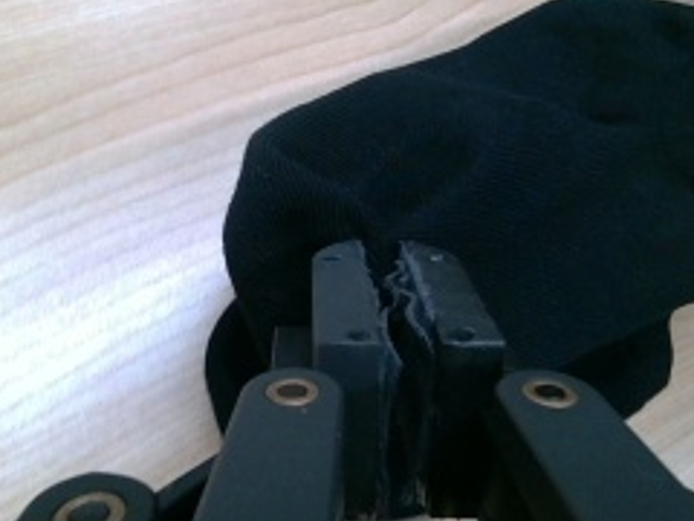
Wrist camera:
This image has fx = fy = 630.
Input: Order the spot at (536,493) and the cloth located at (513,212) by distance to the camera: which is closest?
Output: The spot at (536,493)
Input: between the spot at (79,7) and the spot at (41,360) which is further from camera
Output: The spot at (79,7)
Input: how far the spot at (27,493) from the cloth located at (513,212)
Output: ~4.7 inches
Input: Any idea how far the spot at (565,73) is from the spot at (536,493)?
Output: ~4.5 inches
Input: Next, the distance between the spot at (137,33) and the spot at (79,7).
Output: ~0.7 inches
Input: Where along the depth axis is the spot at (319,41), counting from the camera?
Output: ~7.7 inches
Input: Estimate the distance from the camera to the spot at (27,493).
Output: ~5.2 inches
